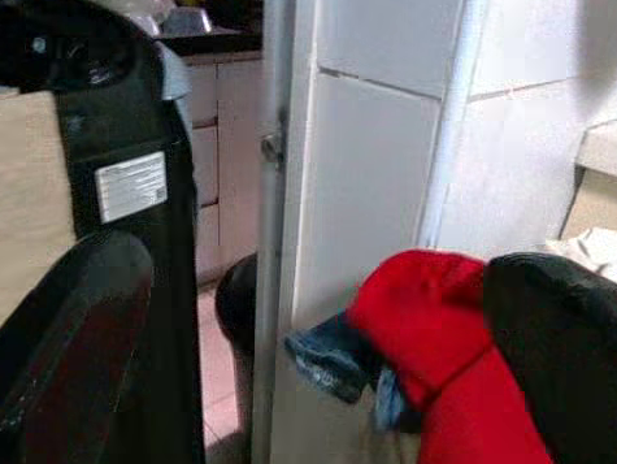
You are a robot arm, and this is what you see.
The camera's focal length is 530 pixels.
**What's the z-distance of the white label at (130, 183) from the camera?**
The z-distance from the camera to the white label at (130, 183) is 15.6 in.

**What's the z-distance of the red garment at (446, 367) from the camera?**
The z-distance from the camera to the red garment at (446, 367) is 9.6 in.

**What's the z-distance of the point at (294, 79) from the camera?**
The z-distance from the camera to the point at (294, 79) is 15.4 in.

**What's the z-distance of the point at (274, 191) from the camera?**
The z-distance from the camera to the point at (274, 191) is 17.6 in.

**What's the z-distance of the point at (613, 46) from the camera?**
The z-distance from the camera to the point at (613, 46) is 17.1 in.

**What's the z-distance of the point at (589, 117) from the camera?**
The z-distance from the camera to the point at (589, 117) is 18.0 in.

